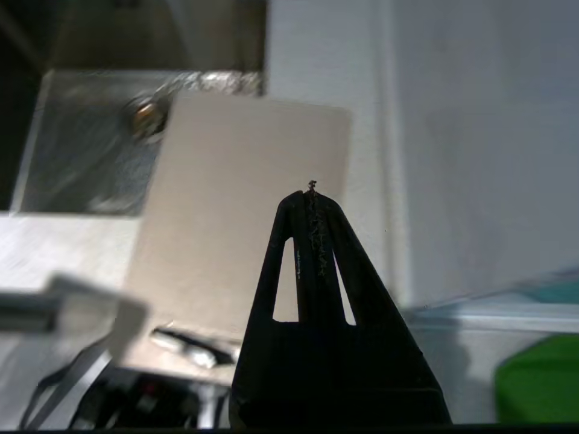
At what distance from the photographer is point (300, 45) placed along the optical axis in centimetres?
60.3

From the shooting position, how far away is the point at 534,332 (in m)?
0.44

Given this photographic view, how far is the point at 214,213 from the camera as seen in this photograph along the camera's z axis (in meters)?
0.50

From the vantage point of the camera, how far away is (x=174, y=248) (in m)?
0.48

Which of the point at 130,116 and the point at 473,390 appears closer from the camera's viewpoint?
the point at 473,390

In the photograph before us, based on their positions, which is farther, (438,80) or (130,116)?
(130,116)

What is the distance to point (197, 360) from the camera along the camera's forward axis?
449mm

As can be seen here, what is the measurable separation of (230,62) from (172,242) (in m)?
0.44

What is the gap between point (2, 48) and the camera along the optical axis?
0.71m

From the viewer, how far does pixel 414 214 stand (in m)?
0.41

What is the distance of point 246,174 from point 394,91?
0.22m

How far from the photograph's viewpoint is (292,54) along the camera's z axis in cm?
59.5

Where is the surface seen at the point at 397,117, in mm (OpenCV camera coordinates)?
(131, -122, 482)

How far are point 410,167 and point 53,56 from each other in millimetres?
726

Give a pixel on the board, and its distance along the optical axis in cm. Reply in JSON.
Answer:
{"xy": [240, 198], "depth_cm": 50.7}

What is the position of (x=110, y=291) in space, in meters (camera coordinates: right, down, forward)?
(-0.220, 0.092, 0.467)

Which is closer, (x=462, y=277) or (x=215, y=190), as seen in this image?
(x=462, y=277)

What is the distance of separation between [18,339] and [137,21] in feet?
1.79
